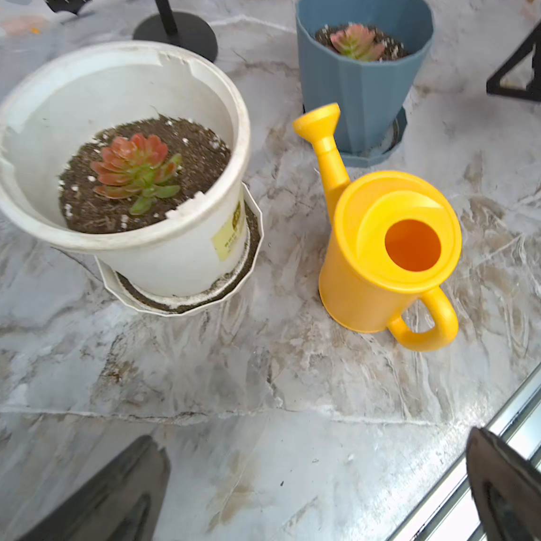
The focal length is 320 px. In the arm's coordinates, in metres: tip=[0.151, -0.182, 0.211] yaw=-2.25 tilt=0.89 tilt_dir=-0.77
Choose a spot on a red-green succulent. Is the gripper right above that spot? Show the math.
Red-green succulent: pixel (136, 172)
Going straight down, the gripper lands at: (293, 429)
Error right in the picture ≈ -0.125 m
Error up in the picture ≈ 0.168 m
Picture right, in the arm's axes = (cos(yaw), sin(yaw)) = (cos(-2.25), sin(-2.25)) = (-0.628, -0.778)
Picture up, in the arm's axes = (-sin(yaw), cos(yaw)) = (0.778, -0.628)
Move = error right × picture right + error up × picture up = -0.125 × (-0.628, -0.778) + 0.168 × (0.778, -0.628) = (0.209, -0.008) m
Target = tip + move = (0.151, -0.182) + (0.209, -0.008) = (0.360, -0.190) m
Distance to move = √(0.209² + (-0.008)²) = 0.209 m
Lined up (within 0.02 m)? 0.209 ≥ 0.02, so no
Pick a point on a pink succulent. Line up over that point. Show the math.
Pink succulent: pixel (358, 41)
Going straight down, the gripper lands at: (293, 429)
Error right in the picture ≈ 0.055 m
Error up in the picture ≈ 0.338 m
Picture right, in the arm's axes = (cos(yaw), sin(yaw)) = (cos(-2.25), sin(-2.25)) = (-0.628, -0.778)
Picture up, in the arm's axes = (-sin(yaw), cos(yaw)) = (0.778, -0.628)
Move = error right × picture right + error up × picture up = 0.055 × (-0.628, -0.778) + 0.338 × (0.778, -0.628) = (0.228, -0.255) m
Target = tip + move = (0.151, -0.182) + (0.228, -0.255) = (0.379, -0.437) m
Distance to move = √(0.228² + (-0.255)²) = 0.342 m
Lined up before moving (within 0.02 m)? 0.342 ≥ 0.02, so no
